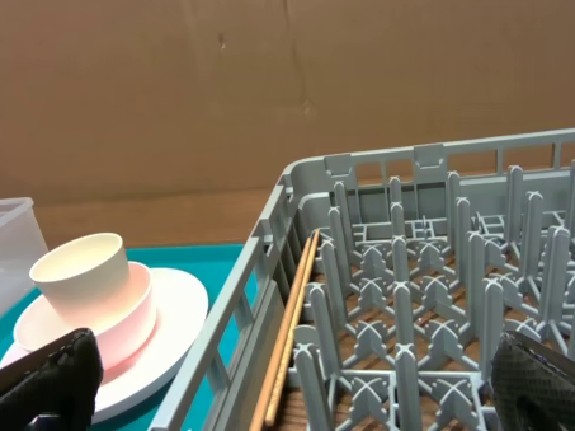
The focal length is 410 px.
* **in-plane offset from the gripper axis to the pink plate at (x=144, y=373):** 12 cm to the left and 20 cm down
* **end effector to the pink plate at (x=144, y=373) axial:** 17 cm
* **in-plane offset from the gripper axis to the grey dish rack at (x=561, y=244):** 18 cm to the right and 7 cm down
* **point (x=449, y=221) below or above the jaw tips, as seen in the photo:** above
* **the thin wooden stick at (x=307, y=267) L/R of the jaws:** right
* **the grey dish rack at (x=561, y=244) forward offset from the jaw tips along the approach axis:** 17 cm
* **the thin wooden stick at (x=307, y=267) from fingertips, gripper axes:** 1 cm to the right, 16 cm down and 27 cm forward
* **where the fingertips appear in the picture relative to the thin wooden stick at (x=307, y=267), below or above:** below
